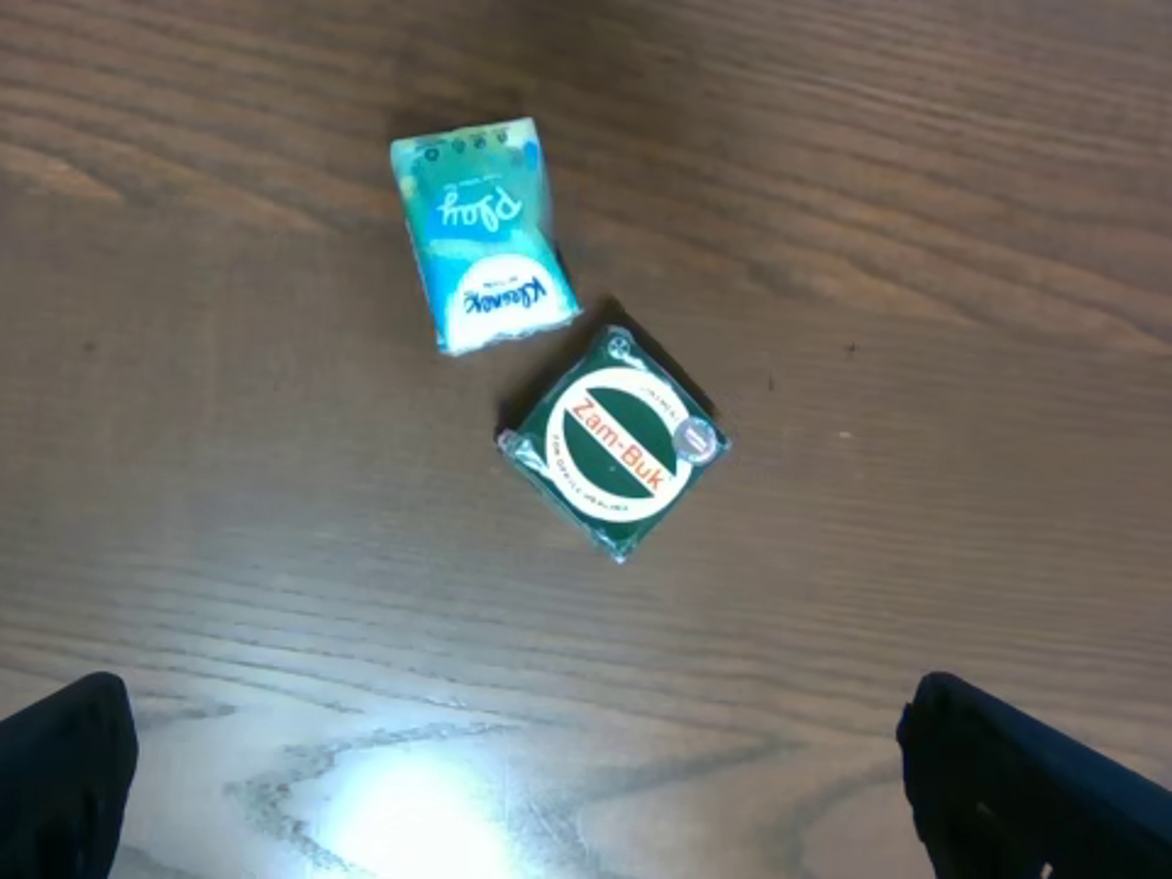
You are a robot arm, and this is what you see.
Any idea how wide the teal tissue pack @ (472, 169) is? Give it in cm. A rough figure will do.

5cm.

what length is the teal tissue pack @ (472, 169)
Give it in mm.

74mm.

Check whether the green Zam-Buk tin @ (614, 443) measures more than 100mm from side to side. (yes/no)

No.

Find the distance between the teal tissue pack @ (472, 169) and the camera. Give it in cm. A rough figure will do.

27cm.

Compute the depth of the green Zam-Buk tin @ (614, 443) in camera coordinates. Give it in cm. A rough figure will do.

29cm.

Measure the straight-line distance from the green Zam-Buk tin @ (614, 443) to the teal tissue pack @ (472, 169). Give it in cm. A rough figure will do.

11cm.

